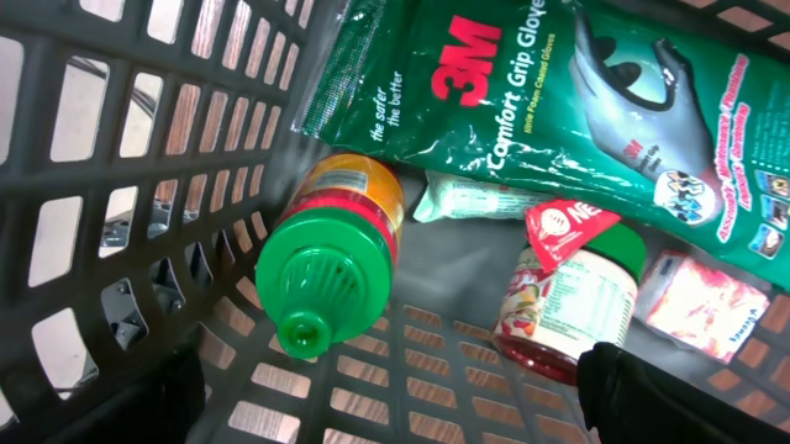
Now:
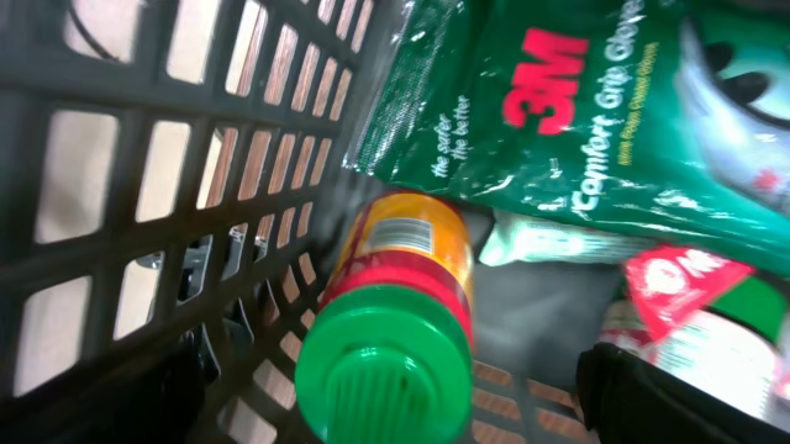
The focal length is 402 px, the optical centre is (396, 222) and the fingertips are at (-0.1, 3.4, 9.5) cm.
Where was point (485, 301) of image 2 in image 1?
[418, 255]
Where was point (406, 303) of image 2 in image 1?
[343, 218]
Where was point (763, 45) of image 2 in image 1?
[637, 41]
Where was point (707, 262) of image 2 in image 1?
[588, 211]
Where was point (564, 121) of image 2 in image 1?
[481, 95]
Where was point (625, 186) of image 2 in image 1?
[528, 150]
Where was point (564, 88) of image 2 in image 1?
[482, 67]
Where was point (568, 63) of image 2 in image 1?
[485, 47]
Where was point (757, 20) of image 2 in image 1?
[633, 20]
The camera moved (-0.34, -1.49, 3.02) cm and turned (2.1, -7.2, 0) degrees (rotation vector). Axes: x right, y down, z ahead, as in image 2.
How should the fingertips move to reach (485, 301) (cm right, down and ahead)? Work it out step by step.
Same point in image 1: (418, 255)
Lens distortion: small
Corrected for the turn = (418, 255) rotated by (-2.1, 7.2, 0) degrees = (469, 271)
Shift in y = 271 - 301 = -30 px
Pixels from centre = 271 - 222 = 49 px
Depth = (focal length * move down - pixels from centre * move ahead) / shift = (402 * (-1.49) - 49 * 3.02) / (-30) = (-598.98 - 147.98) / (-30) = -746.96 / (-30) = 24.9 cm
Right of the camera = (x - centre x) * depth / focal length = (485 - 396) * 24.9 / 402 = 5.5 cm
Down from the camera = (y - centre y) * depth / focal length = (301 - 222) * 24.9 / 402 = 4.9 cm
From the fingertips = (right, down, depth) - fingertips = (5.5, 4.9, 24.9) - (-0.1, 3.4, 9.5) = (5.6, 1.5, 15.4) cm
Between the fingers? no
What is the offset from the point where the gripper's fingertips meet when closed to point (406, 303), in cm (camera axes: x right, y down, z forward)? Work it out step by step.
Same point in image 1: (343, 218)
Lens distortion: small
Corrected for the turn = (343, 218) rotated by (-2.1, 7.2, 0) degrees = (394, 233)
Shift in y = 233 - 303 = -70 px
Pixels from centre = 233 - 222 = 11 px
Depth = (focal length * move down - pixels from centre * move ahead) / shift = (402 * (-1.49) - 11 * 3.02) / (-70) = (-598.98 - 33.22) / (-70) = -632.2 / (-70) = 9.0 cm
Right of the camera = (x - centre x) * depth / focal length = (406 - 396) * 9.0 / 402 = 0.2 cm
Down from the camera = (y - centre y) * depth / focal length = (303 - 222) * 9.0 / 402 = 1.8 cm
From the fingertips = (right, down, depth) - fingertips = (0.2, 1.8, 9.0) - (-0.1, 3.4, 9.5) = (0.3, -1.6, -0.5) cm
Between the fingers? maybe
